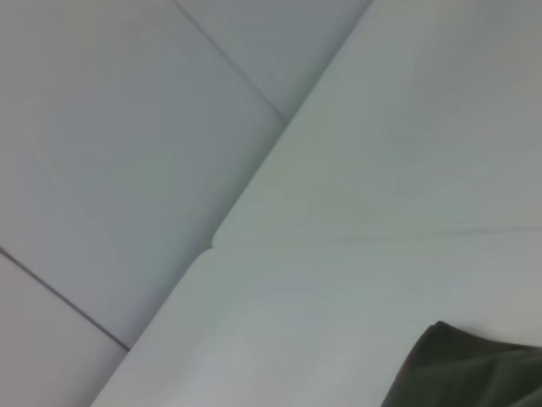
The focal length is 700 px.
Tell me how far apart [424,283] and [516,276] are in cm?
7.8

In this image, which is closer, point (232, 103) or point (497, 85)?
point (497, 85)

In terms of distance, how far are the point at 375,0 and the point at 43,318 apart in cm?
67.2

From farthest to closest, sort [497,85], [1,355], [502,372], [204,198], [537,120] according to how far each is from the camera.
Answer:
[204,198] → [1,355] → [497,85] → [537,120] → [502,372]

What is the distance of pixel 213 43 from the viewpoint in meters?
0.956

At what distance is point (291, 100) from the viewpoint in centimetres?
102.8

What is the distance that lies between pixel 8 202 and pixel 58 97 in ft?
0.451

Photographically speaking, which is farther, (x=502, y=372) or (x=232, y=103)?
(x=232, y=103)

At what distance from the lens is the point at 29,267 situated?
0.812 meters

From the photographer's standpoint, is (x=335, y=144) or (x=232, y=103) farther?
(x=232, y=103)

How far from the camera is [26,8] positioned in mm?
814

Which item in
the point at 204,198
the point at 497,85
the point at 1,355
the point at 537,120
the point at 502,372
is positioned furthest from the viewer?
the point at 204,198

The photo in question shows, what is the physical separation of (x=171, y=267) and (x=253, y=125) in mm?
233

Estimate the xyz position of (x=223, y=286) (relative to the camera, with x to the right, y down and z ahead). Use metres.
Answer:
(-0.053, 0.092, 0.785)

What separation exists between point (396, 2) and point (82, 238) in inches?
21.52

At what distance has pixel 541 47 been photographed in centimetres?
64.8

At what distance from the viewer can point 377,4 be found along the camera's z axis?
107.0cm

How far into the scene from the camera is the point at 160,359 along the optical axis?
773 millimetres

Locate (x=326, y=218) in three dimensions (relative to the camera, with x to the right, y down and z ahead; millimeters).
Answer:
(57, 15, 718)

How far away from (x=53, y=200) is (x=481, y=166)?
0.494 meters

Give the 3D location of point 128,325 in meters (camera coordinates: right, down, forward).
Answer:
(-0.177, 0.152, 0.875)

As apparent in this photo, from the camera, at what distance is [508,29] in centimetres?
71.6

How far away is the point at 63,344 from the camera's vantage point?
83.0 cm
